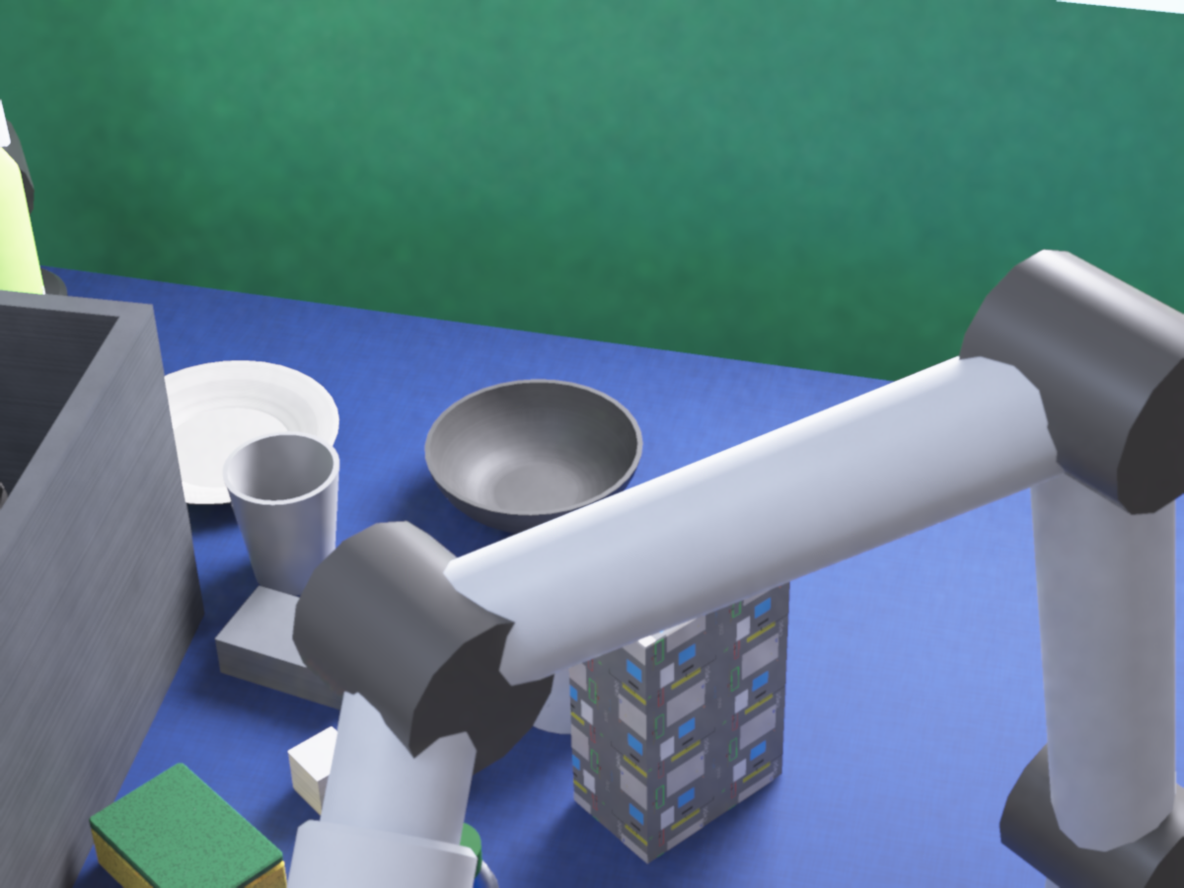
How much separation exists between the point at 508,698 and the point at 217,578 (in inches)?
21.91

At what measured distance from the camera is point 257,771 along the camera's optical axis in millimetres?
1253

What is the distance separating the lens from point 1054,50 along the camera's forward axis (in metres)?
1.44

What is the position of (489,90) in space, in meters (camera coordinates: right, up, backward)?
(-0.069, 0.239, -1.566)

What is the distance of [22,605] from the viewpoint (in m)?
1.09

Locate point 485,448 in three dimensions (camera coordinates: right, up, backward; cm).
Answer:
(-6.6, -0.3, -144.9)

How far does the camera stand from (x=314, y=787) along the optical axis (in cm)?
121.6

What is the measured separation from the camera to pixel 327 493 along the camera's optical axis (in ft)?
4.34

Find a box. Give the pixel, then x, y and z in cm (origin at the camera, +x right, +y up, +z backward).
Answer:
[682, 722], at (4.5, -13.9, -115.2)

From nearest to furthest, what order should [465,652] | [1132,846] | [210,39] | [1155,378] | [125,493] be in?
[1155,378] → [465,652] → [1132,846] → [125,493] → [210,39]

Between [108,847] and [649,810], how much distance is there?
0.28 meters

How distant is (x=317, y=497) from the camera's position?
4.320ft

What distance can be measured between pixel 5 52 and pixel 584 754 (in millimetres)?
757

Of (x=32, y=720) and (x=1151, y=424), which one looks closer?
(x=1151, y=424)

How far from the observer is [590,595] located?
32.70 inches

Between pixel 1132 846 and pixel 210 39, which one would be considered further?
pixel 210 39

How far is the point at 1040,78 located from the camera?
145.5cm

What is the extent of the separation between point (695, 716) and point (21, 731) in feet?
1.08
